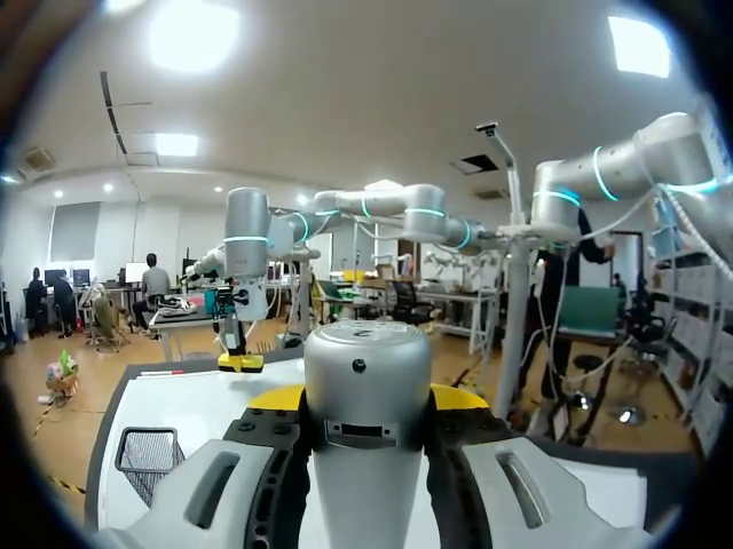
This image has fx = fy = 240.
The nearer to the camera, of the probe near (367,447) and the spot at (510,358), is the probe near (367,447).
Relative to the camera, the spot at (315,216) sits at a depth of 83 cm.
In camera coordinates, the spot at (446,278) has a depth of 376 cm.
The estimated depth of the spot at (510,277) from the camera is 92 cm.
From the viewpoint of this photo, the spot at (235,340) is 44 cm away.
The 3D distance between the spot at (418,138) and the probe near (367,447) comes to 309 cm.
